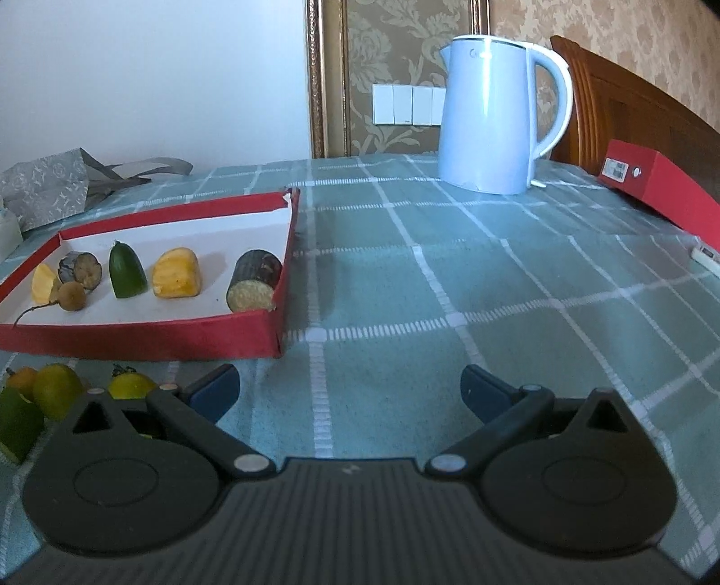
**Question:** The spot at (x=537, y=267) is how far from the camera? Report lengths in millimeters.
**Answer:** 265 mm

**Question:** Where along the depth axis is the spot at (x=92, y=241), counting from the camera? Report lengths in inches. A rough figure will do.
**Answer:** 12 in

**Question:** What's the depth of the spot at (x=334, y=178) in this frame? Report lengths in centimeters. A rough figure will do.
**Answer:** 49 cm

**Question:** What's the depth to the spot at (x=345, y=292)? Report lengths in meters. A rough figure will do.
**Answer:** 0.24 m

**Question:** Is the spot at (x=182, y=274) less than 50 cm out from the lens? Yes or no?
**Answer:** yes

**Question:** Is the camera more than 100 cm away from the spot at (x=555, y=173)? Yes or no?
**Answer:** no

